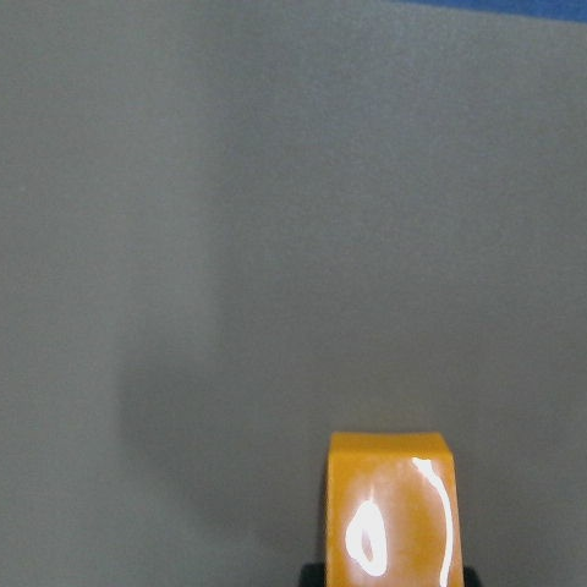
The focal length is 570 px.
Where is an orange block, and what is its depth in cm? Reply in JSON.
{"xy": [394, 537], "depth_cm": 13.3}
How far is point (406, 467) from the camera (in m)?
0.138
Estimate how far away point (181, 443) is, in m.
0.163
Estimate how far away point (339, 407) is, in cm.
16.2
